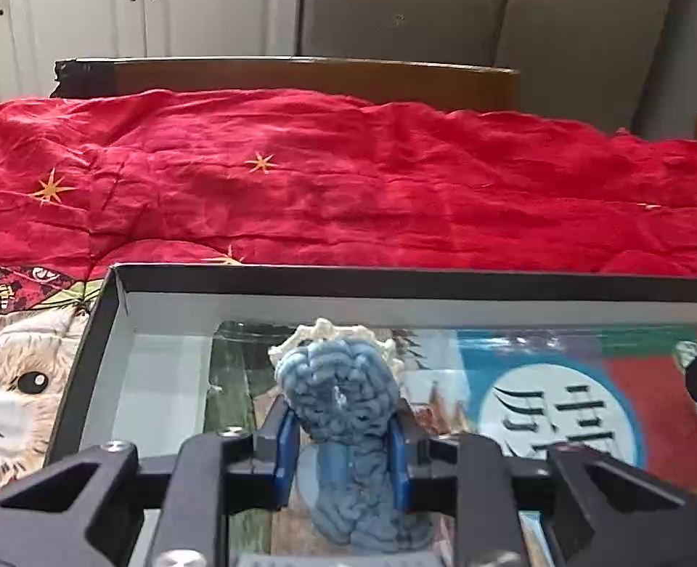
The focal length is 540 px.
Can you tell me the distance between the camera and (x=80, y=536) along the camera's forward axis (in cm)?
6.1

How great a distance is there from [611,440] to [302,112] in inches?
11.73

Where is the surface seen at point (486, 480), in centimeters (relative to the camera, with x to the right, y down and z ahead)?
(2.3, 3.3, 8.4)

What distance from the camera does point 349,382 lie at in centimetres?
13.4

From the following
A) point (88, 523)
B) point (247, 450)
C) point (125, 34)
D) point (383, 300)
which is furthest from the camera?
point (125, 34)

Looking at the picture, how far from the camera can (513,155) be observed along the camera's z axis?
38.3 cm

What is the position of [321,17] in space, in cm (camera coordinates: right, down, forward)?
(-5.8, -59.9, 111.6)

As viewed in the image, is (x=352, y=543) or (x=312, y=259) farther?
(x=312, y=259)

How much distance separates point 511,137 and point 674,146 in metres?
0.203

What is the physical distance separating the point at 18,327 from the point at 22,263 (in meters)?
0.049

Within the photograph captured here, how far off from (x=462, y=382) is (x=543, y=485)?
0.132 meters

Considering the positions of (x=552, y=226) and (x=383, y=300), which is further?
(x=552, y=226)

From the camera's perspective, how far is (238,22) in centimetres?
141.7

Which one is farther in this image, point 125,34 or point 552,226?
point 125,34

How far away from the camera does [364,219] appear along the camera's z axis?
12.08 inches

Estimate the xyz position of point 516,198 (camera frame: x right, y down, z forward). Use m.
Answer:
(0.112, -0.056, 0.344)

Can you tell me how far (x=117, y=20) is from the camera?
135.6 centimetres

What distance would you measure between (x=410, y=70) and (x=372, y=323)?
0.345 meters

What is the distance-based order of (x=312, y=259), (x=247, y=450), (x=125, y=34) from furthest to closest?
(x=125, y=34) > (x=312, y=259) > (x=247, y=450)

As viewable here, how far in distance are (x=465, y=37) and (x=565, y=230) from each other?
1.002 m

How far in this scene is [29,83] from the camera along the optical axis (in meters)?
1.429

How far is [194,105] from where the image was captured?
1.256 ft

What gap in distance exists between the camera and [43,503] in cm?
7.5
